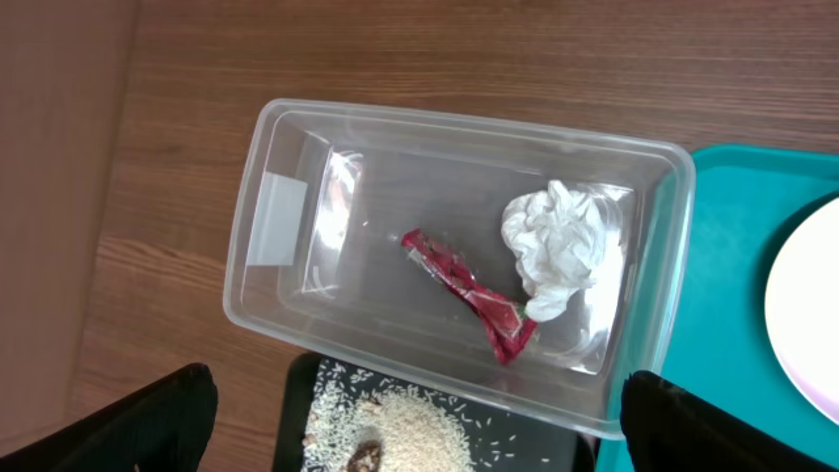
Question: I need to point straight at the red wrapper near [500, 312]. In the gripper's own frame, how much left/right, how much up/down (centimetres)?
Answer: To center the red wrapper near [500, 312] on the tool axis, the gripper moves 6.5 centimetres to the right and 13.8 centimetres down.

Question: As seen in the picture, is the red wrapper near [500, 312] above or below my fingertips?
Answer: In the picture, the red wrapper near [500, 312] is above the fingertips.

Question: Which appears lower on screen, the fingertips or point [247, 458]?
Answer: In the camera image, point [247, 458] appears lower than the fingertips.

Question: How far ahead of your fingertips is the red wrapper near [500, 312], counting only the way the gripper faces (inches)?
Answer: Looks like 8.5 inches.

